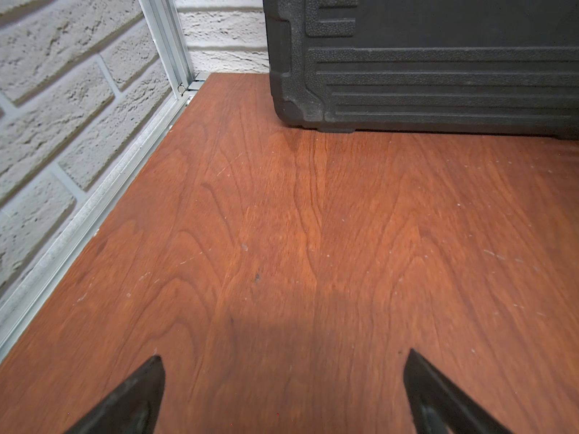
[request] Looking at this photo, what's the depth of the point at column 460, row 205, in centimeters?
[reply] I'd estimate 20.2 cm.
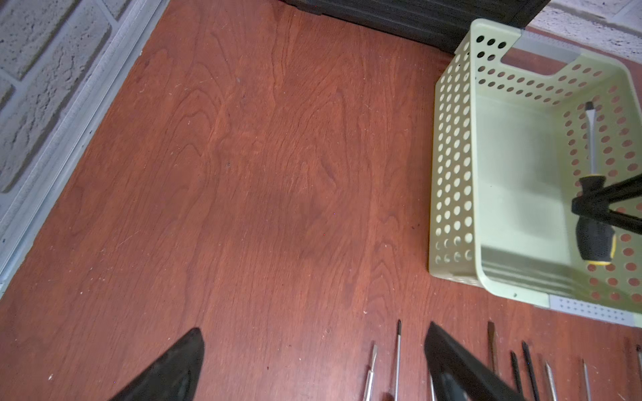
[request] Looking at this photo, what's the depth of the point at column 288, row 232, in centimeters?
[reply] I'd estimate 26.1 cm.
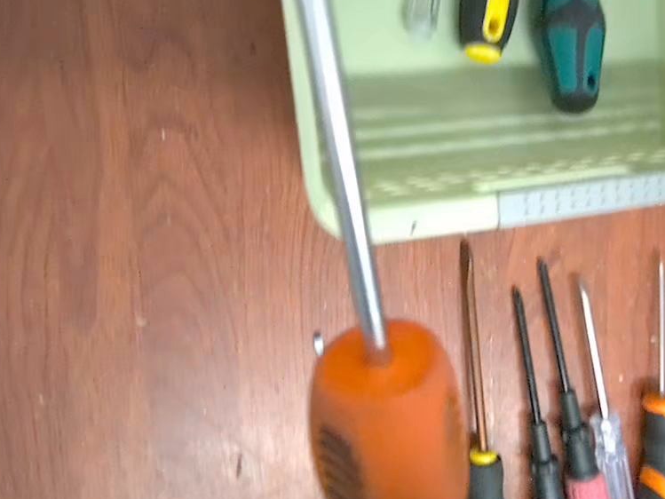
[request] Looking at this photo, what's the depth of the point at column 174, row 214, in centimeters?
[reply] I'd estimate 27.1 cm.
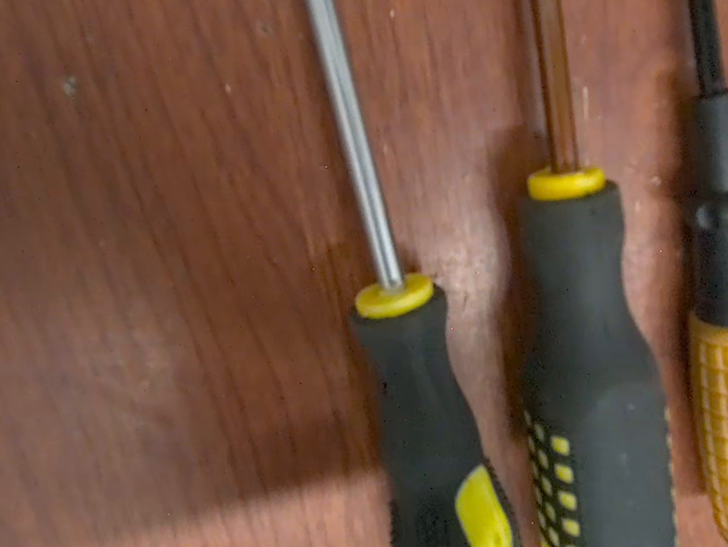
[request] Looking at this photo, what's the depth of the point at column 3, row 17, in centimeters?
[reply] I'd estimate 9.7 cm.
